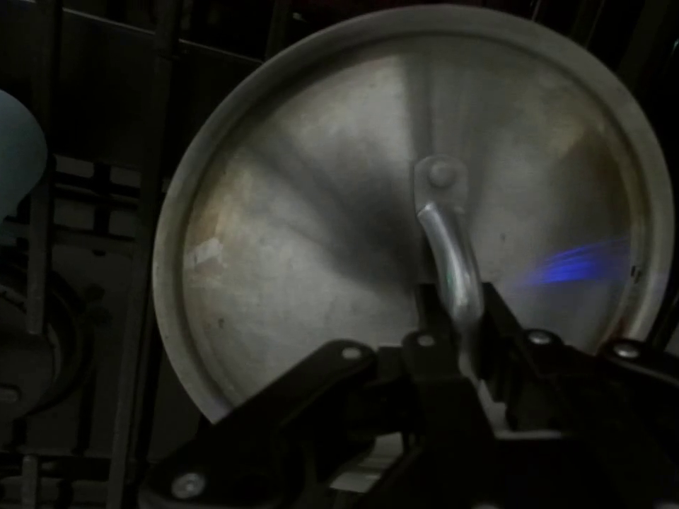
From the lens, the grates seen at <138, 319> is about 30.4 centimeters away.
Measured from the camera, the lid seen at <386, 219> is 18.3 centimeters away.
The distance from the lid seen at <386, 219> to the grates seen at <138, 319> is 18.6 centimeters.
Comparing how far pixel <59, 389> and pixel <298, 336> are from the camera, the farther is pixel <59, 389>.
